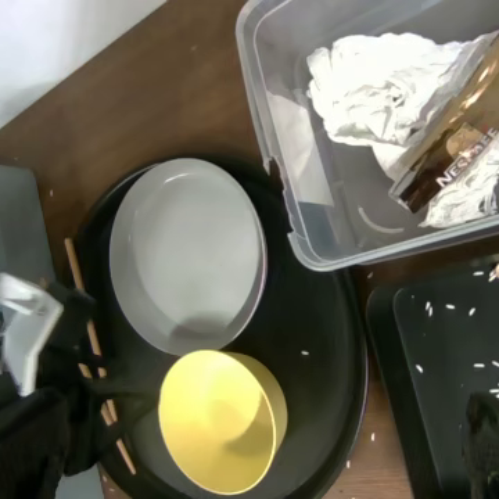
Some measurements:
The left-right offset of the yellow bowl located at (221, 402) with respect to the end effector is 0.041m to the left.
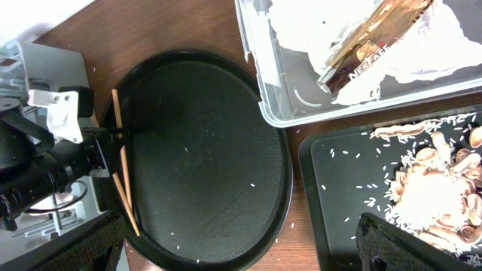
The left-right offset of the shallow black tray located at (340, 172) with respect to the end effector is 0.126m to the right.
